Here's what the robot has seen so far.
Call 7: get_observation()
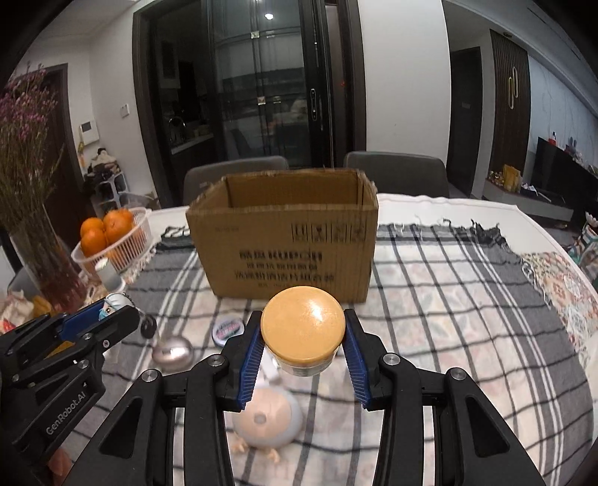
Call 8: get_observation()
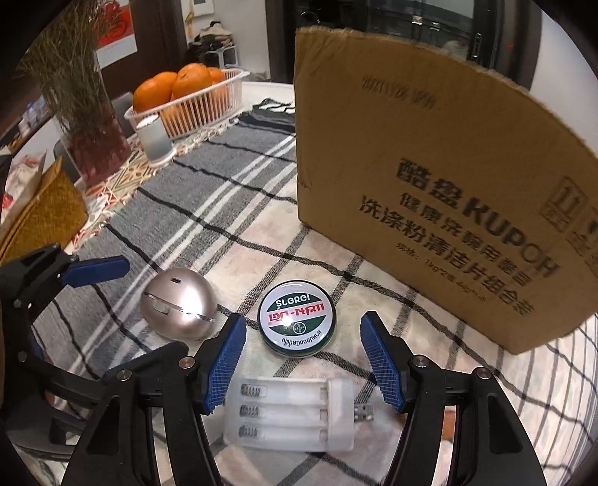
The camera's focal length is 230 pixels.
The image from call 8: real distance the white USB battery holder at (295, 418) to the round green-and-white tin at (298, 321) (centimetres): 6.1
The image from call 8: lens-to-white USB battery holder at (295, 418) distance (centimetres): 11.2
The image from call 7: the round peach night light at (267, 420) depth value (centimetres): 17.3
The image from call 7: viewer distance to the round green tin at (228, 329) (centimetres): 27.9
